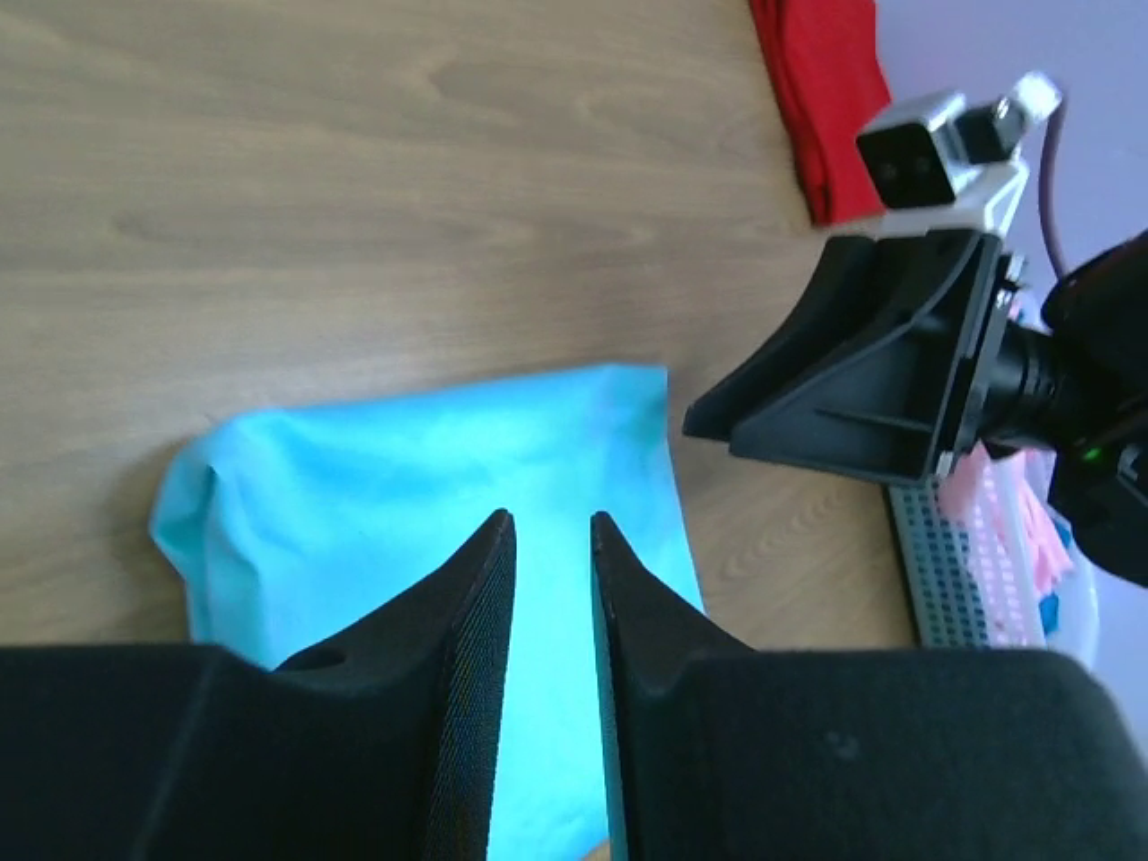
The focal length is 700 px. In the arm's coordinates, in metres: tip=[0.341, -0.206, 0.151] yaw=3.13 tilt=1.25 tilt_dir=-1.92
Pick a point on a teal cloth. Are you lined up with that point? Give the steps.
Teal cloth: pixel (296, 519)
Going straight down, the gripper lands at: (323, 555)
Offset right in the image ≈ -0.010 m
Offset up in the image ≈ 0.011 m
Image right, in the arm's axes = (cos(yaw), sin(yaw)) = (cos(3.13), sin(3.13)) = (-1.000, 0.012)
Image up, in the arm's axes = (-sin(yaw), cos(yaw)) = (-0.012, -1.000)
Move = offset right × image right + offset up × image up = -0.010 × (-1.000, 0.012) + 0.011 × (-0.012, -1.000) = (0.010, -0.011) m
Target = tip + move = (0.341, -0.206) + (0.010, -0.011) = (0.351, -0.217) m
Length of the move = √(0.010² + (-0.011)²) = 0.015 m
Lined up (within 0.02 m)? 0.015 < 0.02, so yes
